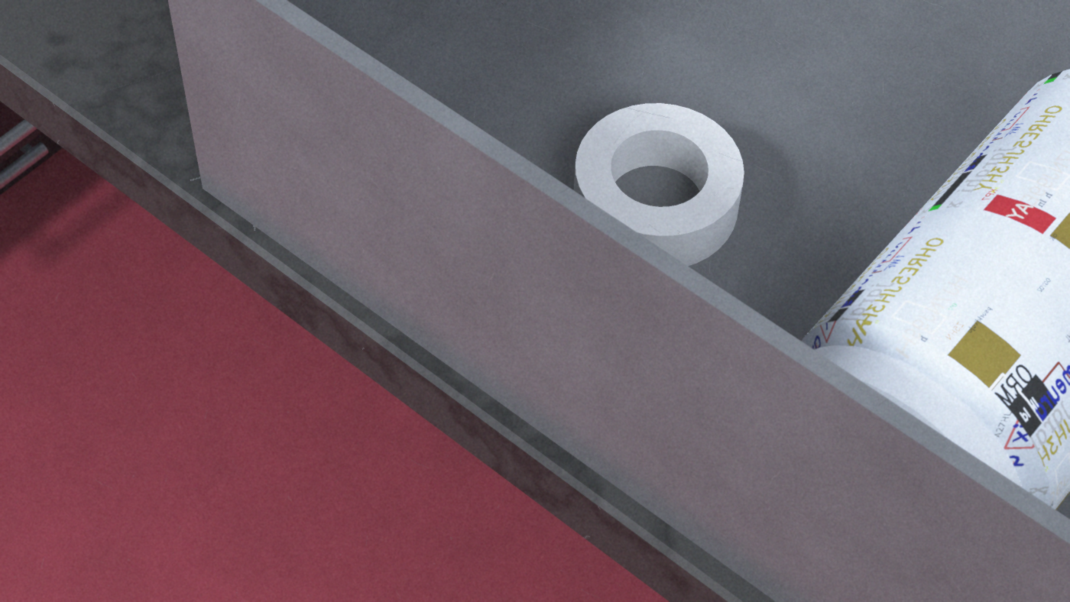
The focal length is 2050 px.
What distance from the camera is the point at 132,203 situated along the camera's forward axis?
5.691ft

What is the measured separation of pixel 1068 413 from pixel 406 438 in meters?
1.082

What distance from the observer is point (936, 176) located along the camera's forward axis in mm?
694

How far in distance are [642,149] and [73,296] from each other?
42.44 inches

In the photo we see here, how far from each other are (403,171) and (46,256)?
3.862ft

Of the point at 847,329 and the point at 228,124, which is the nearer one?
the point at 847,329

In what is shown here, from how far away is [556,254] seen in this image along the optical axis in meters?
0.557

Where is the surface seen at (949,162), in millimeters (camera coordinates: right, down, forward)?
(141, -47, 698)

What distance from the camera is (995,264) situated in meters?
0.568

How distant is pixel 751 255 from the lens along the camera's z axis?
0.674 m

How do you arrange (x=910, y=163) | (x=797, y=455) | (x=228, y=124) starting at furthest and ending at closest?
(x=910, y=163)
(x=228, y=124)
(x=797, y=455)

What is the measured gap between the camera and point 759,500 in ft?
1.874

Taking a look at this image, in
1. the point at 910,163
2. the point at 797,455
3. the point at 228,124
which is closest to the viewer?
the point at 797,455

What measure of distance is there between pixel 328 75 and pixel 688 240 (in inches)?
5.60

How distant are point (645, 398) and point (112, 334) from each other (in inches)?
45.08

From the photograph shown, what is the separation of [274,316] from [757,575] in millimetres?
1107

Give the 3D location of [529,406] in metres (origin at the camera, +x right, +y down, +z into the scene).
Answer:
(-0.002, 0.032, 0.630)

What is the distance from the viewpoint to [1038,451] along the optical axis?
21.72 inches

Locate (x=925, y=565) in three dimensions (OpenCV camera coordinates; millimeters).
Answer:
(102, 69, 534)

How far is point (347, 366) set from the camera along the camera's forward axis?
5.402ft

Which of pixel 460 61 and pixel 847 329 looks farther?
pixel 460 61

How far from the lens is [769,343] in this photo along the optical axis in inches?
20.22
